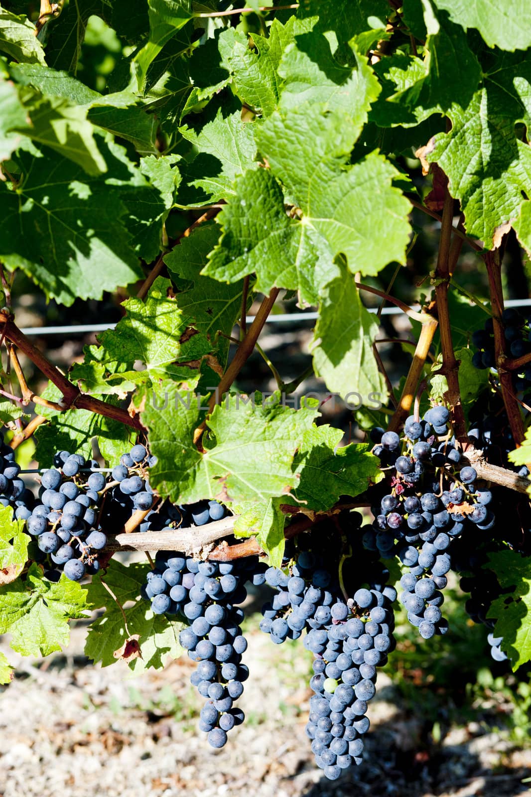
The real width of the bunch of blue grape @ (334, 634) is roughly 93 millimetres.
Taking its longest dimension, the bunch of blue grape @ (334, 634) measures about 191 millimetres.
